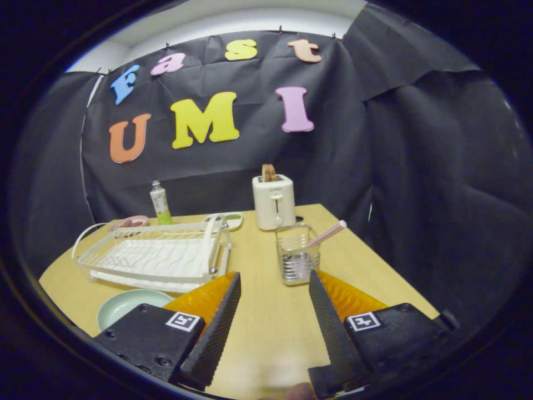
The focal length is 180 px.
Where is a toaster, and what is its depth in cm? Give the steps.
Pixel: (273, 193)
Edges: (254, 204), (294, 199)
Size in the image = √((294 - 254)² + (204 - 199)²) = 40 px
Actual size ≈ 12.0 cm
Depth = focal length · actual size / size in the image = 180 · 12.0 / 40 = 54.0 cm
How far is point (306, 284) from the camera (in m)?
0.303
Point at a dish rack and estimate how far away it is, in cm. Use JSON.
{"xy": [150, 257], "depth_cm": 36.9}
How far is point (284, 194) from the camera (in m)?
0.528
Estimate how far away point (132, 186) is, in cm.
72.0
